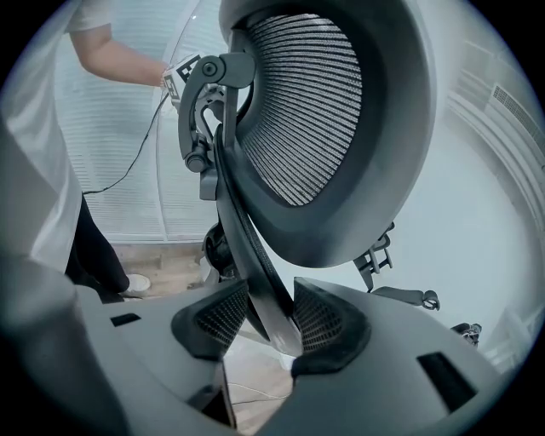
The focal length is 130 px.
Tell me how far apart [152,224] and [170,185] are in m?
0.40

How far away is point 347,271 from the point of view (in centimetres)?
54.4

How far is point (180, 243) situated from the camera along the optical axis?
3.046 feet

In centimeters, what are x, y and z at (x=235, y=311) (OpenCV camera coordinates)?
(-2.8, 7.1, 8.0)

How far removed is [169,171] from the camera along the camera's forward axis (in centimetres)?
57.8

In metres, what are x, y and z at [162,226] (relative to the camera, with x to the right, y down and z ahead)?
(-0.830, 0.085, 0.790)

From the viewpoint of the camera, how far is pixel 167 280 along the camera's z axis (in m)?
0.73

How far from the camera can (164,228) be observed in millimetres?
804

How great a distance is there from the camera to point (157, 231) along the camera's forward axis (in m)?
0.80

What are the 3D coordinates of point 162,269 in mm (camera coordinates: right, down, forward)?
(-841, 410, 758)

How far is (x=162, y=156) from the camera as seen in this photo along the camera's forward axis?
514mm

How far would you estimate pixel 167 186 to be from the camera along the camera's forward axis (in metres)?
0.62

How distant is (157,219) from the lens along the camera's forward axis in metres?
0.74
